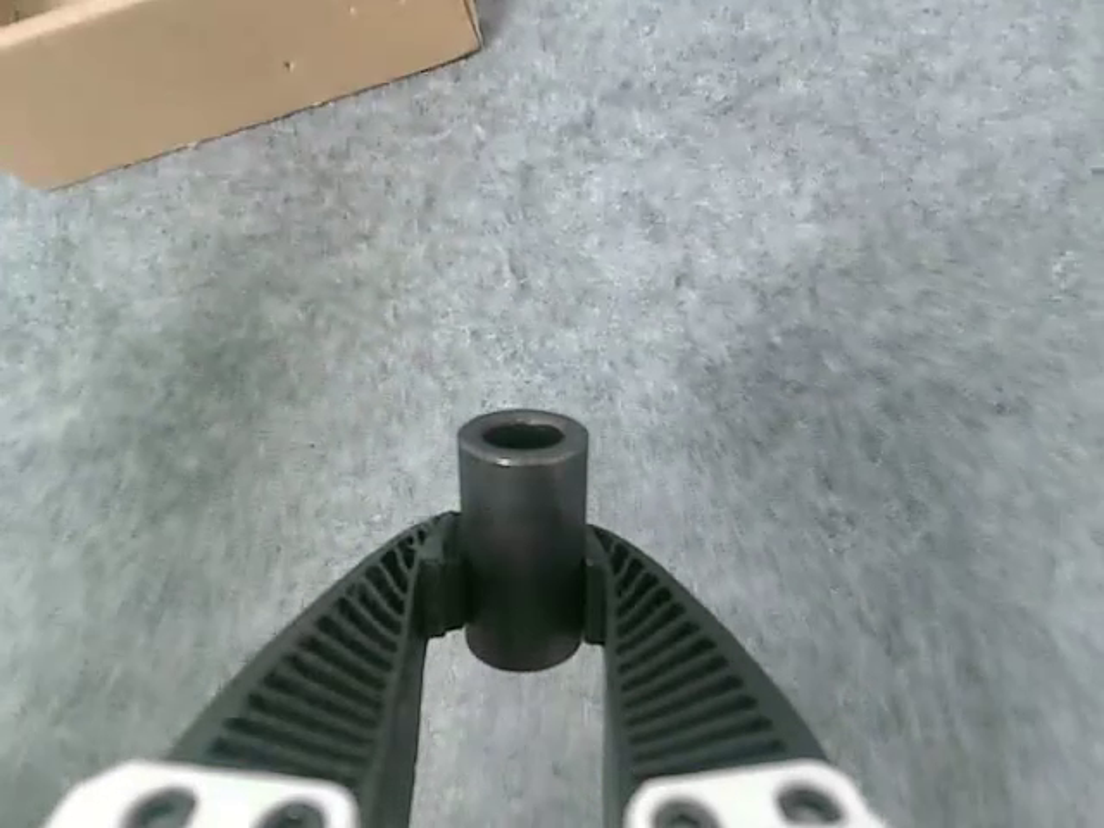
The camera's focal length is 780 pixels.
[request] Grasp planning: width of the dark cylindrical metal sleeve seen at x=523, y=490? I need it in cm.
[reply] 2.0cm
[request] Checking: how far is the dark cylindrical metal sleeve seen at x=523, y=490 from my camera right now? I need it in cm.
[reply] 11.5cm
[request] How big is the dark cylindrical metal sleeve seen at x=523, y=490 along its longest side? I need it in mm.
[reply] 43mm
